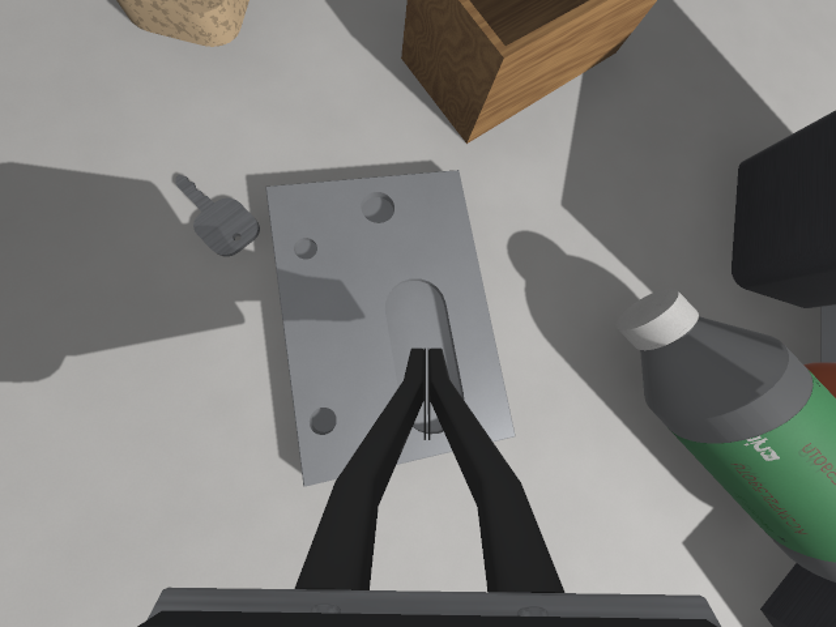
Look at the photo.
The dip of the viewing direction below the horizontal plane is 78°.
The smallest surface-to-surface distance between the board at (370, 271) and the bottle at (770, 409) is 6.0 centimeters.
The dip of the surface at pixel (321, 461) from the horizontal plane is 0°.
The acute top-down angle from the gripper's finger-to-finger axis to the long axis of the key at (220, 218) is 45°.
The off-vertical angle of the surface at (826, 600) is 0°.
